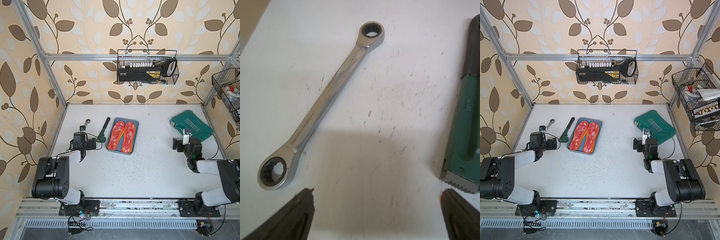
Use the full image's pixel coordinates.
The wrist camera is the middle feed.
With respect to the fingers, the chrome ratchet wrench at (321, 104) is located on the left.
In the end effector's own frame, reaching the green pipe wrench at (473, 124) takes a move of 9.7 centimetres to the right, 2.3 centimetres up and 5.6 centimetres forward.
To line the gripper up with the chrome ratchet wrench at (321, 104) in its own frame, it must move 3.0 centimetres up.
